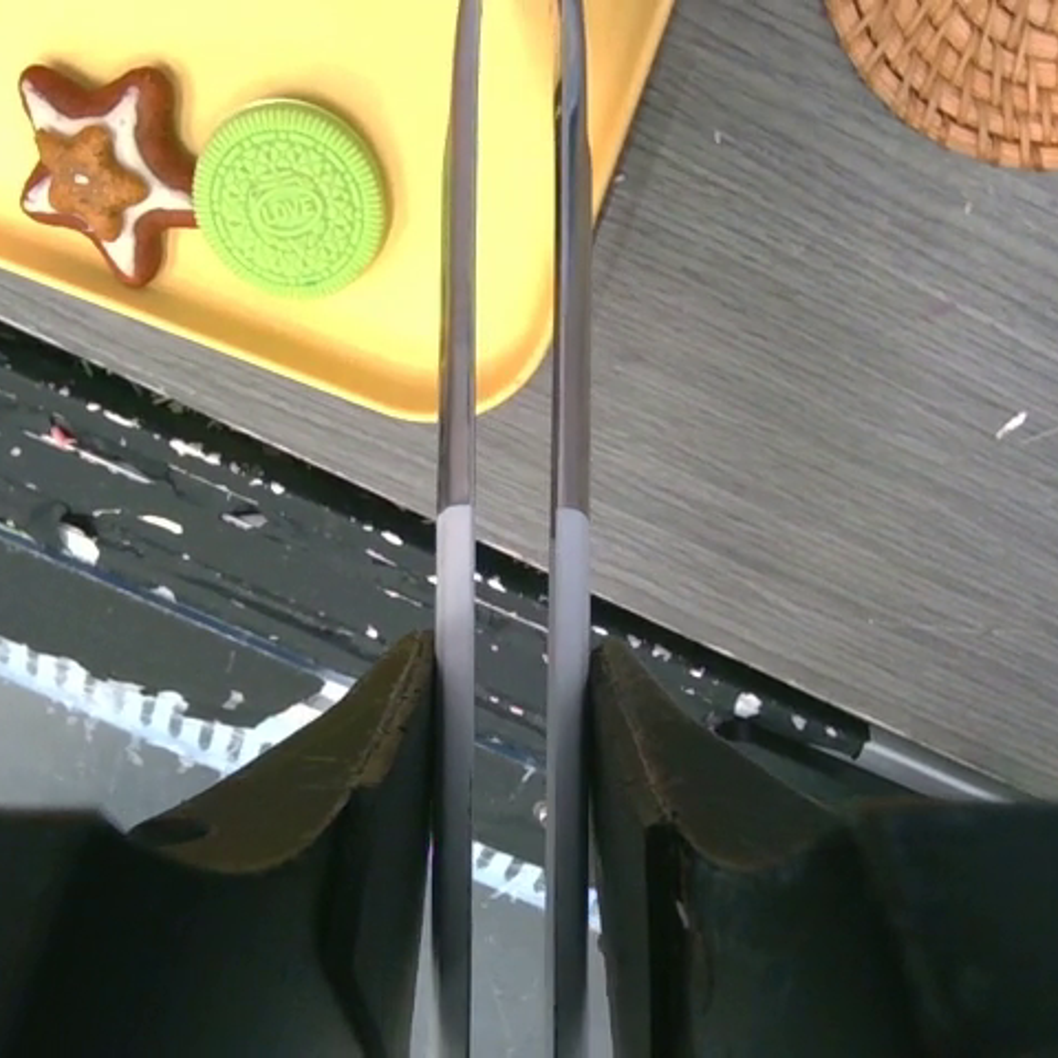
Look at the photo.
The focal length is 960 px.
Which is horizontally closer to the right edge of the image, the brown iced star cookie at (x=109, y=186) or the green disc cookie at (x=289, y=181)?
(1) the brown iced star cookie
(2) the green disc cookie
2
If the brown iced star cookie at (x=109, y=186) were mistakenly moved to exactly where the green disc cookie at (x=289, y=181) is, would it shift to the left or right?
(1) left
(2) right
2
